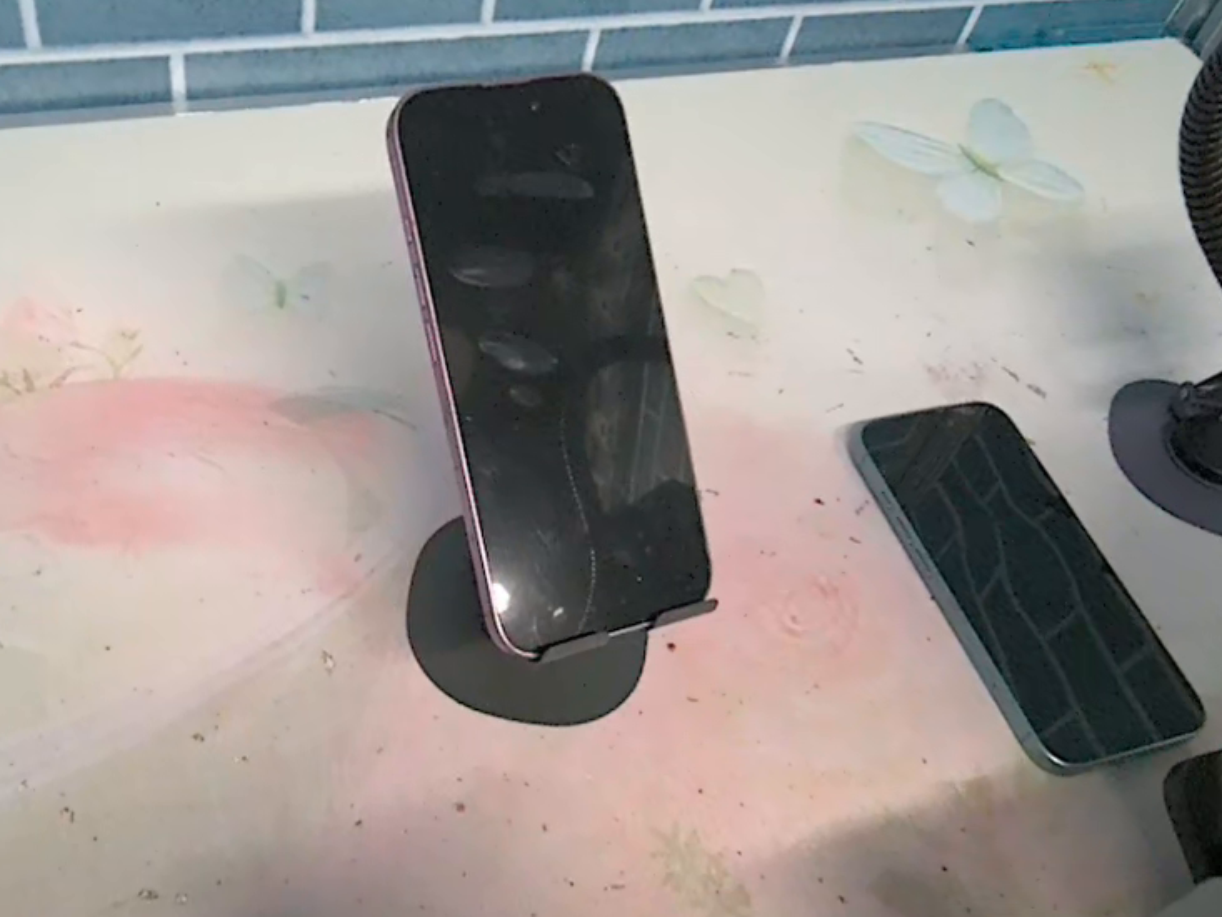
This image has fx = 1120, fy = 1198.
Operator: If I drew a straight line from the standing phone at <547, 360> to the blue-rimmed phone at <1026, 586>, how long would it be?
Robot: 217 mm
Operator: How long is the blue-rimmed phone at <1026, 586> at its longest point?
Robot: 146 mm
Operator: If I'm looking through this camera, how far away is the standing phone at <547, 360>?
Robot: 314 mm
